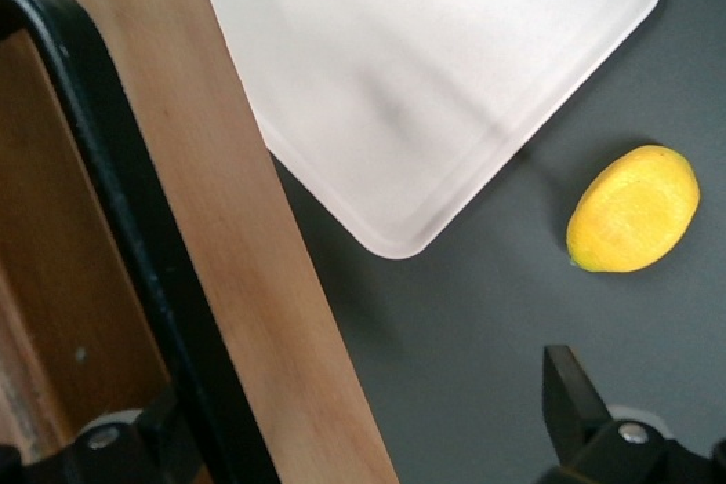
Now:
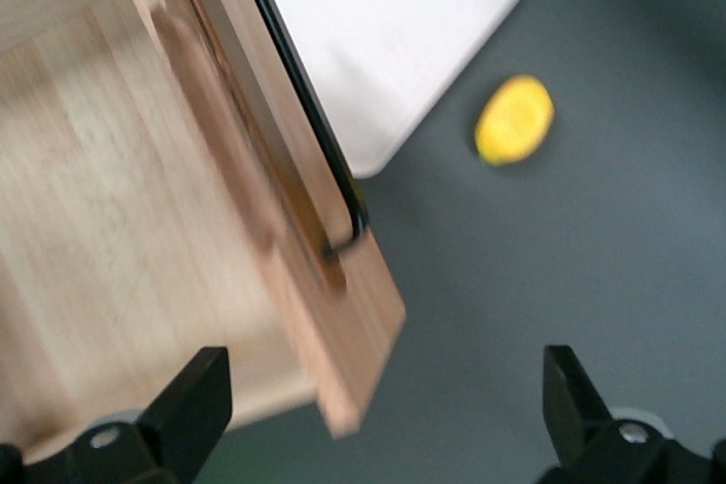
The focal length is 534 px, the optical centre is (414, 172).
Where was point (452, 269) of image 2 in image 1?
[514, 399]
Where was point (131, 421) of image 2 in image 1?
on the gripper
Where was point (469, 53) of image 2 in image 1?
[567, 93]
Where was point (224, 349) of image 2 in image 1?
on the gripper
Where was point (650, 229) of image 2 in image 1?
out of view
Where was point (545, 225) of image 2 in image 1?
[664, 362]
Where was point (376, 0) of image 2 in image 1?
[429, 5]
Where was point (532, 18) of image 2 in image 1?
[675, 45]
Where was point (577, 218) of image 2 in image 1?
[718, 360]
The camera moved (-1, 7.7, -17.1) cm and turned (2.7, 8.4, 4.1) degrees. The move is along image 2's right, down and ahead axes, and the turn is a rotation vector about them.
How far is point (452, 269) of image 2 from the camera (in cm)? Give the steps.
Match in image 1: (514, 399)
Lens distortion: small
Corrected for the turn = (514, 399) rotated by (-2.7, -8.4, -4.1) degrees = (453, 420)
Shift in y = 420 - 269 = 151 px
Pixels from centre = 420 - 172 = 248 px
Depth = (focal length * move down - pixels from centre * move ahead) / shift = (534 * 7.7 - 248 * (-17.1)) / 151 = (4111.8 - (-4240.8)) / 151 = 8352.6 / 151 = 55.3 cm
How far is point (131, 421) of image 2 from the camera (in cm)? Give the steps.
Match in image 1: it moves with the camera, so can't triangulate
Depth by eye ≈ 10.8 cm
